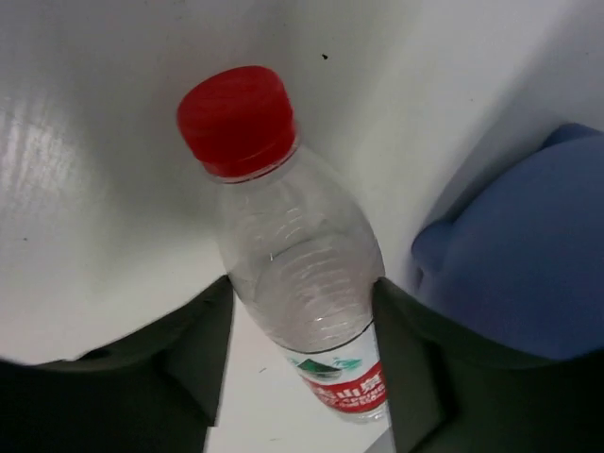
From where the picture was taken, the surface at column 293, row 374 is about 0.28m away.
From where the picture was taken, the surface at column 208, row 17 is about 0.11m away.
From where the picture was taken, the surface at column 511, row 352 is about 0.08m away.
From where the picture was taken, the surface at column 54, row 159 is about 0.12m away.
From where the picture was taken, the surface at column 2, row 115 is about 0.11m away.
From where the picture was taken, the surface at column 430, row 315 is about 0.10m away.
